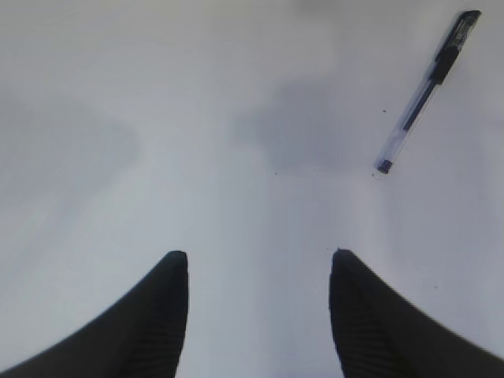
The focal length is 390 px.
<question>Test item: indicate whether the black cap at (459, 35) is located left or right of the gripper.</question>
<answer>right</answer>
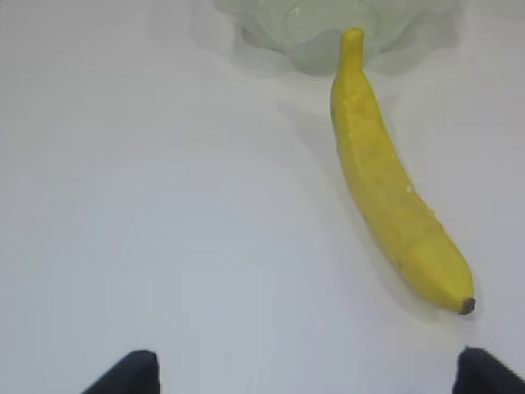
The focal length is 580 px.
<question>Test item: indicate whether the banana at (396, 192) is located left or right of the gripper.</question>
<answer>right</answer>
